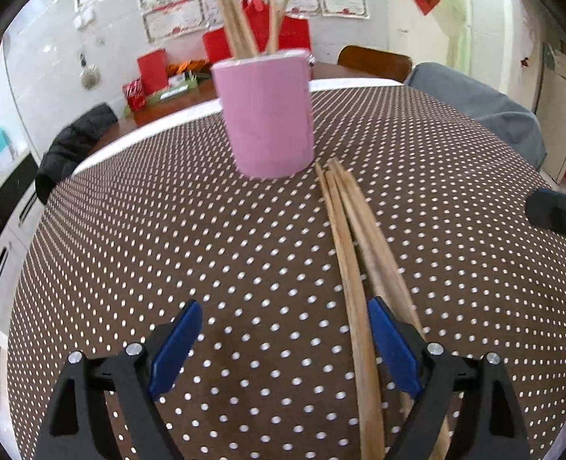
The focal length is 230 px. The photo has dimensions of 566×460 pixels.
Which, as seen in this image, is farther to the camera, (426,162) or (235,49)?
(426,162)

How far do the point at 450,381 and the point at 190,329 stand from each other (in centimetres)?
10.6

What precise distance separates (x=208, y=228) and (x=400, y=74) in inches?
32.10

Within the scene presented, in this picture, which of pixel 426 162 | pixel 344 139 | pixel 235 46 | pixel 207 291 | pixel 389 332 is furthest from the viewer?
pixel 344 139

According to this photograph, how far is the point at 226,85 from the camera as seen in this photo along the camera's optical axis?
0.149m

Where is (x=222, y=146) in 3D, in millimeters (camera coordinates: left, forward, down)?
(73, 263, -102)

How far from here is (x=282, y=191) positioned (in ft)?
0.638

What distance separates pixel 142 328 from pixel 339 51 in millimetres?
1340

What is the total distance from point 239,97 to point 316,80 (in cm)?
41.0

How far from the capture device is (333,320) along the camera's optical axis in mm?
118

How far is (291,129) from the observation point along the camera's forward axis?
17.8cm

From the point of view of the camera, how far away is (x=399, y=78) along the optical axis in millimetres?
597

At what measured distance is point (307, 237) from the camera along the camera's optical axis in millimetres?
159

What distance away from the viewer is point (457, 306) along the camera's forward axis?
109 millimetres

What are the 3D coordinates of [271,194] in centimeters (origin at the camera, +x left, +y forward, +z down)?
(0.9, 19.2, -3.0)

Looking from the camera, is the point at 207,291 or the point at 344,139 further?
the point at 344,139

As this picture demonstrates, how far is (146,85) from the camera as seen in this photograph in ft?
2.182

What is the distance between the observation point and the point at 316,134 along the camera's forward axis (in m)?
0.260

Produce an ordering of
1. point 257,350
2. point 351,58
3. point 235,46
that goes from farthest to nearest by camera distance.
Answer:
point 351,58, point 235,46, point 257,350

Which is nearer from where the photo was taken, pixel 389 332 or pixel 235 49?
pixel 389 332

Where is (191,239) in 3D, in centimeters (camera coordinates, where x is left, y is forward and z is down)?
(7.0, 16.8, 0.7)

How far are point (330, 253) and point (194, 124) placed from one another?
1.064 ft

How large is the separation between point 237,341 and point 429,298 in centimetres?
11.7
